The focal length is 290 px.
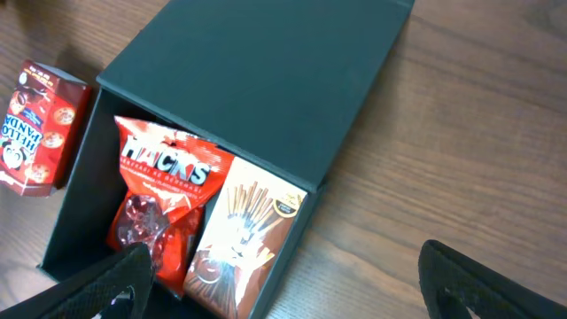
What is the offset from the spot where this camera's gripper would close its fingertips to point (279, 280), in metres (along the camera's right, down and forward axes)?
(-0.001, 0.079, 0.173)

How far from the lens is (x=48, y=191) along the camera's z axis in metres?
0.336

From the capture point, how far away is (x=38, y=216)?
371mm

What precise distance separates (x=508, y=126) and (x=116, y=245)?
1.255ft

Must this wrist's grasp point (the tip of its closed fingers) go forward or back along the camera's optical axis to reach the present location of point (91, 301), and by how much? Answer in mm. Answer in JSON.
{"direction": "back", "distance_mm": 26}

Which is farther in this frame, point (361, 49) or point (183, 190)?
point (183, 190)

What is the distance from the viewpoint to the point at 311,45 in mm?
231

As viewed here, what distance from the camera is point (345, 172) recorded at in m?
0.262

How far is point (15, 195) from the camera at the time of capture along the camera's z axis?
15.04 inches

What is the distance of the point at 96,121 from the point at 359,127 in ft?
0.751

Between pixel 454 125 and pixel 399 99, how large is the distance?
0.162ft

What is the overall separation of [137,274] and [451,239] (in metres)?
0.242

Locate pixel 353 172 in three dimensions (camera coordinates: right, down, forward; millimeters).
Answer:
(66, 13, 259)

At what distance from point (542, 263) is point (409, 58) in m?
0.192

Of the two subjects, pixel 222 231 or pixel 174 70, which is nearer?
pixel 174 70

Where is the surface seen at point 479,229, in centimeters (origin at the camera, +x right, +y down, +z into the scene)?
(16.2, 5.8, 23.2)

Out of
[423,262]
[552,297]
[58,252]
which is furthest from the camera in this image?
[58,252]

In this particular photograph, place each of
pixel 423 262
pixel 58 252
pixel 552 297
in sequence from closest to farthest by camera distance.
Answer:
pixel 423 262
pixel 552 297
pixel 58 252

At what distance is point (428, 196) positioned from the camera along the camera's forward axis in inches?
9.56

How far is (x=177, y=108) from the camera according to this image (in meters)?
0.218

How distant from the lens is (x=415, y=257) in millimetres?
246

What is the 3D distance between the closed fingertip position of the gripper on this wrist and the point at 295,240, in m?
0.155

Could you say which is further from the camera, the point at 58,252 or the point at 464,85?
the point at 58,252

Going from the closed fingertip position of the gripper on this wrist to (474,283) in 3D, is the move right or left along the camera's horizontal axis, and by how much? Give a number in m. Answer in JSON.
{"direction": "right", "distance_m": 0.045}

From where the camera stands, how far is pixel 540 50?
0.219 metres

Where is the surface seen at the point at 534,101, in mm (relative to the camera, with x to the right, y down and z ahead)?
(197, -44, 221)

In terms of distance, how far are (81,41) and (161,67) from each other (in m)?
0.194
